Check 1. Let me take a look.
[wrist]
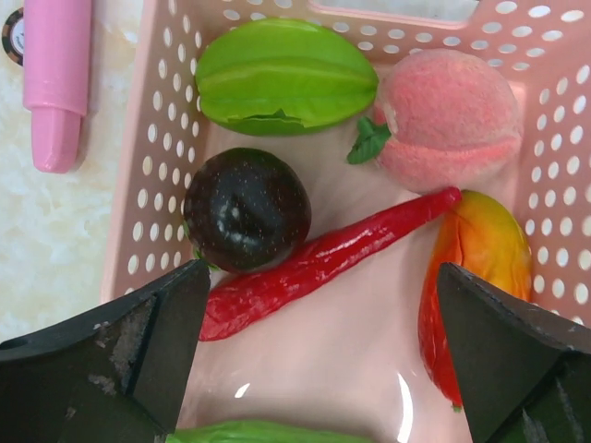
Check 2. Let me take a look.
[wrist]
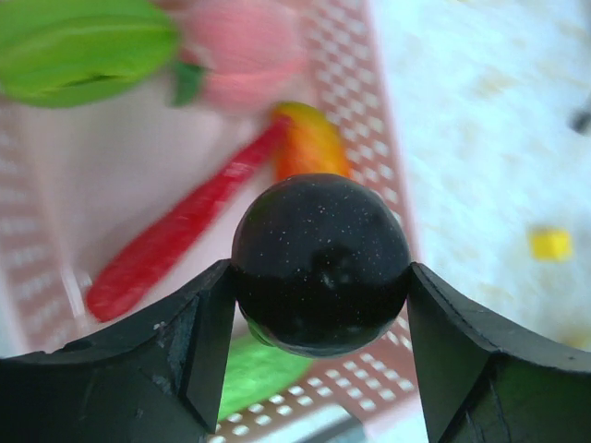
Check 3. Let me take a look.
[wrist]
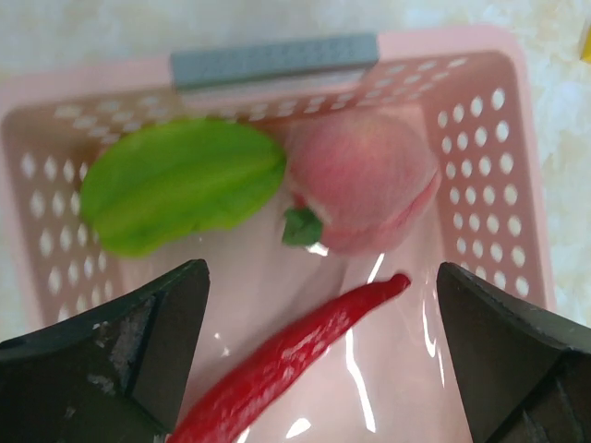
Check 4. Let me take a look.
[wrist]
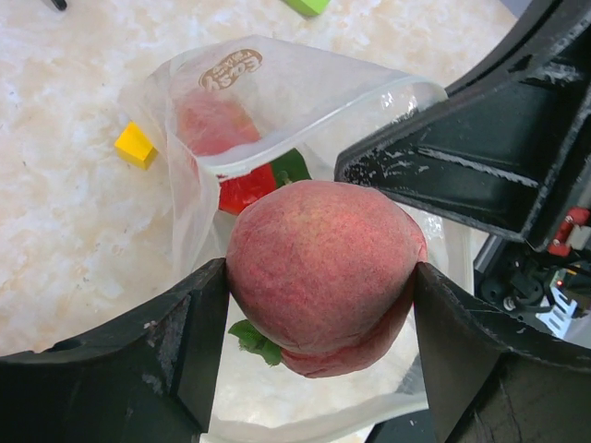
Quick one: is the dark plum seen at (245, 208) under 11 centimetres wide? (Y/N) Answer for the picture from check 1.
Y
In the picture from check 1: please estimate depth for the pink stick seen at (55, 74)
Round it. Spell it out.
twenty-two centimetres
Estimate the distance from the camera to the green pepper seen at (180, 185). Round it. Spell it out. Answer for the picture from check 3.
eighteen centimetres
